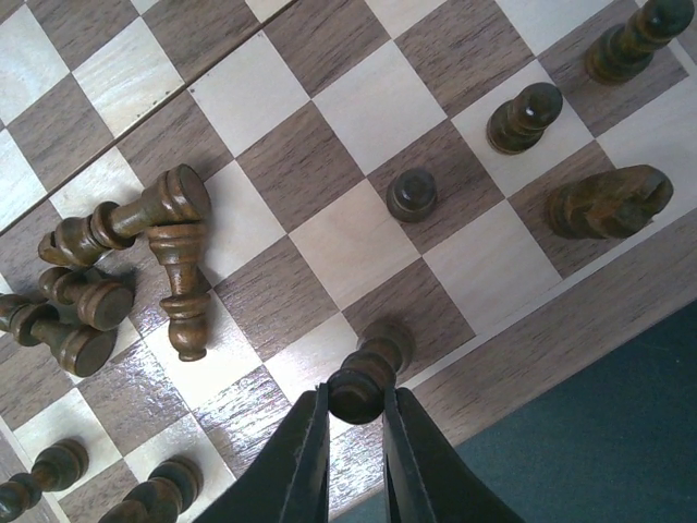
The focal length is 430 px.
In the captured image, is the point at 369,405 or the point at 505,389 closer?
the point at 369,405

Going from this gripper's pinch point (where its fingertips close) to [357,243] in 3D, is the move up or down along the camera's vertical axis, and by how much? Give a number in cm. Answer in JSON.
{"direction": "up", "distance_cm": 3.9}

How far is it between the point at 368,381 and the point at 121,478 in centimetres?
11.1

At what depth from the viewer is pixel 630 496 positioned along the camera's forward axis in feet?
0.492

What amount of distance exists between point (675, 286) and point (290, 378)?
120 millimetres

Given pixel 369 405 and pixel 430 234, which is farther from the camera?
pixel 430 234

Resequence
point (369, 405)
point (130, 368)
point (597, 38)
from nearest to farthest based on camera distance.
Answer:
point (369, 405) → point (597, 38) → point (130, 368)

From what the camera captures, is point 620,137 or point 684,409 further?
point 684,409

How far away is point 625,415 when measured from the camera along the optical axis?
0.149 meters

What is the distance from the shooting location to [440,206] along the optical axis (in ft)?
0.428

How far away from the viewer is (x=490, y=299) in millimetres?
130

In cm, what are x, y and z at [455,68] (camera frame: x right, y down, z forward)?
(3.4, -5.9, 12.8)

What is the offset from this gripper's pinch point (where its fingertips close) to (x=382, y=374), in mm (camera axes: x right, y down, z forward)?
(6, -8, 1)

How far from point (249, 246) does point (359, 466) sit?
79 mm

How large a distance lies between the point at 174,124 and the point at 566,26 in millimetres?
124

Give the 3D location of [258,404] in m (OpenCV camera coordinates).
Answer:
(-0.028, 0.047, 0.140)

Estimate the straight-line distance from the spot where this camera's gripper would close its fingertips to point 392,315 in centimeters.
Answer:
4.3

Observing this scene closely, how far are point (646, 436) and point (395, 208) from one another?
0.123m

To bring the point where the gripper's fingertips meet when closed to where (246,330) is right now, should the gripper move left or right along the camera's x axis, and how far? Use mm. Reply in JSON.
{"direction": "left", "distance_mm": 34}

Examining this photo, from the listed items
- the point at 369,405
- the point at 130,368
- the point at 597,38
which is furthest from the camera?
the point at 130,368

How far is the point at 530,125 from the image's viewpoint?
0.342 ft

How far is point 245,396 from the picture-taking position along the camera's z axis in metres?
0.140

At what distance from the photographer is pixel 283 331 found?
0.138m

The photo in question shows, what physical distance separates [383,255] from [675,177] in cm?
8.8

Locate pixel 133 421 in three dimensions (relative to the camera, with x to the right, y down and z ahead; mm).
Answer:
(-72, 54, 145)

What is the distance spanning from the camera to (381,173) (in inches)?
5.19

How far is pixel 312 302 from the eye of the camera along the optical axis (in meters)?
0.136
